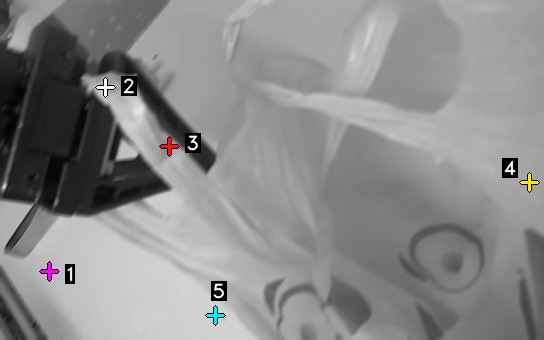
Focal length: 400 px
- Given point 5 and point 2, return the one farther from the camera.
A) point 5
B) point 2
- A) point 5
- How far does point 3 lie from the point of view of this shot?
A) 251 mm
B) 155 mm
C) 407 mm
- B) 155 mm
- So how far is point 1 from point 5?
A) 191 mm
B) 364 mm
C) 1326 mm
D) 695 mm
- A) 191 mm
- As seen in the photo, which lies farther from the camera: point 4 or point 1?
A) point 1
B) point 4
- A) point 1
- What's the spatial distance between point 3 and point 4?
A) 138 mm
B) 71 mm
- A) 138 mm
